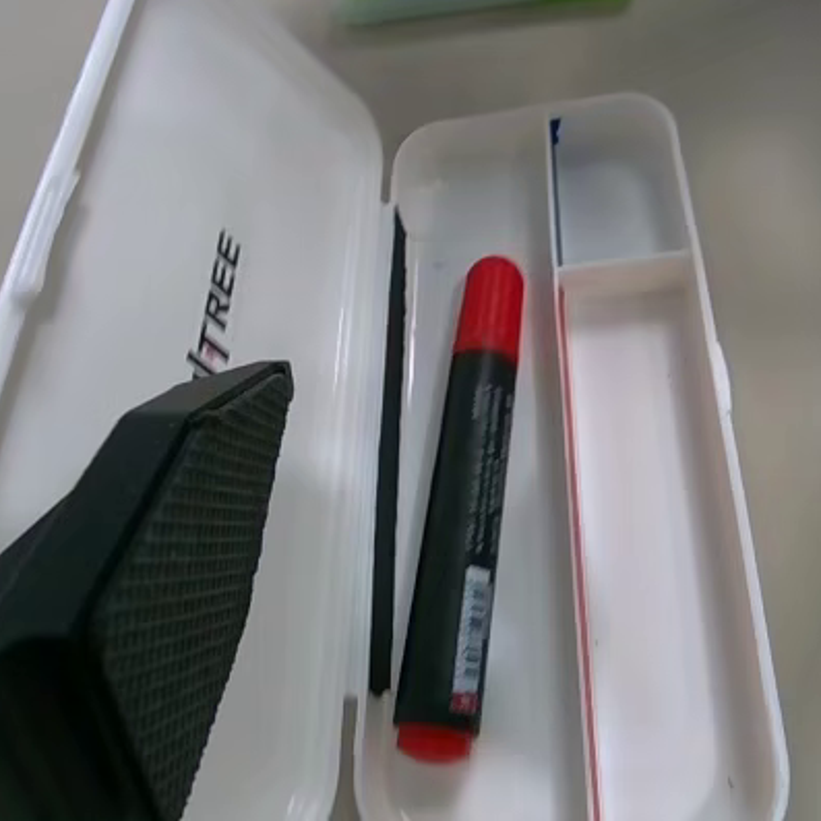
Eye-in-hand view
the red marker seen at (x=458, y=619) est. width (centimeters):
1.7
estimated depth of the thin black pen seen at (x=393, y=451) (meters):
0.212
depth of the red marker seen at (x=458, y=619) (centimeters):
17.6
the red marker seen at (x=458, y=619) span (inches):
4.6
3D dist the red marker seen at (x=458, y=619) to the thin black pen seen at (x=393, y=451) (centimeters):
5.1
